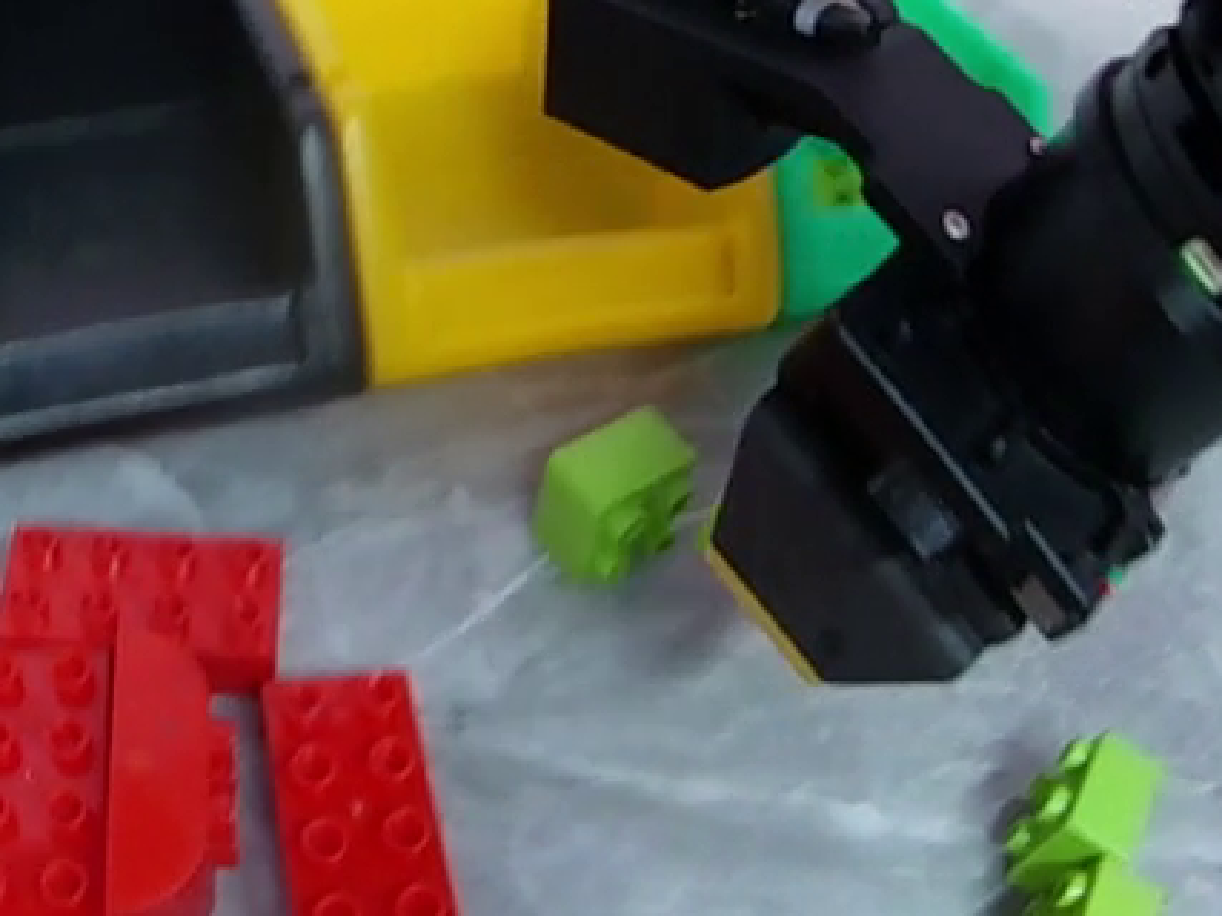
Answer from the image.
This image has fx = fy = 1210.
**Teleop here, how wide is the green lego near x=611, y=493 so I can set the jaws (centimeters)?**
Approx. 4.4 centimeters.

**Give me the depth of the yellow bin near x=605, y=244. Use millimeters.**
Approx. 314 millimeters.

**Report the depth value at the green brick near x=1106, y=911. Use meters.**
Approx. 0.212 meters.

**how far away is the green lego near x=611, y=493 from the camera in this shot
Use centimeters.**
Approx. 27.8 centimeters.

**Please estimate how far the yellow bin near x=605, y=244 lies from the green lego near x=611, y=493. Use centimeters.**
Approx. 7.3 centimeters.

